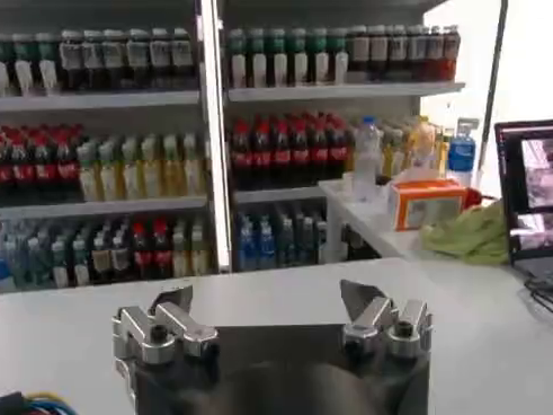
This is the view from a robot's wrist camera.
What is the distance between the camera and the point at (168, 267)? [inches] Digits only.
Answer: 54.6
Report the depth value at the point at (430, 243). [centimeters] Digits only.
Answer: 71.4
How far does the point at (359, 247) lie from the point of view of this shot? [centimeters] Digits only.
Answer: 149.3
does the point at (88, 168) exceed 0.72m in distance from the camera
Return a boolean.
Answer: True
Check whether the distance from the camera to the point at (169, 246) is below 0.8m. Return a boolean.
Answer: False
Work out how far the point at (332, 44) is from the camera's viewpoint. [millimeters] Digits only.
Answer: 1320
